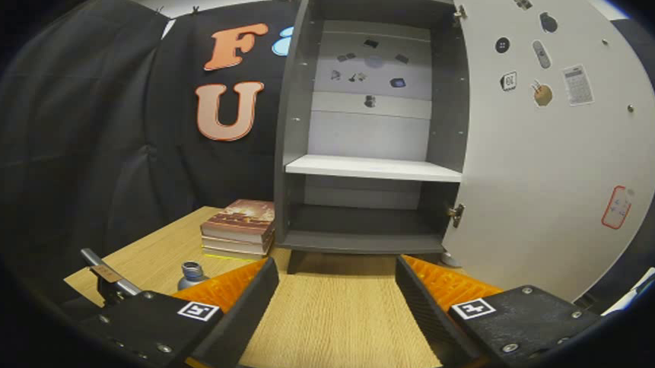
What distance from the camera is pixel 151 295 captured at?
7.3 centimetres

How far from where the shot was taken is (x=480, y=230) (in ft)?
1.246

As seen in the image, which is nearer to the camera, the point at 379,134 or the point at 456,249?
the point at 456,249

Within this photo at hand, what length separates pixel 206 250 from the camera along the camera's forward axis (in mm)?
646

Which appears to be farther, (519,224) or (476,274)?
(476,274)

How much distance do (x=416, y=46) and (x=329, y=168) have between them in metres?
0.631

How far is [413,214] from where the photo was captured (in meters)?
0.863

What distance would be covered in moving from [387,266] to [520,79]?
0.629m

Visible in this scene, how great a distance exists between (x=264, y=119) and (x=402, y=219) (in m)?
0.710

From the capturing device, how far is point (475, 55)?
37.3cm

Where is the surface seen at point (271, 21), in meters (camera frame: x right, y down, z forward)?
(-0.265, -0.837, 0.853)

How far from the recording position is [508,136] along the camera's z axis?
300mm

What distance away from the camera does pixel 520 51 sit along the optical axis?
0.733 feet

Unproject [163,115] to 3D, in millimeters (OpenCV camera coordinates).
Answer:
(-842, -373, 978)

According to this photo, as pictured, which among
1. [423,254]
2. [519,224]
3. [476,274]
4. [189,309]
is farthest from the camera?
[423,254]

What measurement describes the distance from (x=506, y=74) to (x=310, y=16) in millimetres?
466

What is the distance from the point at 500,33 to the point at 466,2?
0.199 metres

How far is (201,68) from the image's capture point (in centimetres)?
92.2

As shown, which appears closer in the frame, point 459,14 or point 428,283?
point 428,283

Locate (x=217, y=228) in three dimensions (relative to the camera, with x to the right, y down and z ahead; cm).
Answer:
(-31.8, 15.1, 64.4)

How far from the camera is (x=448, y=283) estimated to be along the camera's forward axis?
0.330ft

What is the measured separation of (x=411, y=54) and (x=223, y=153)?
0.907m

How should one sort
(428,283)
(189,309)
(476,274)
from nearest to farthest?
(189,309) → (428,283) → (476,274)
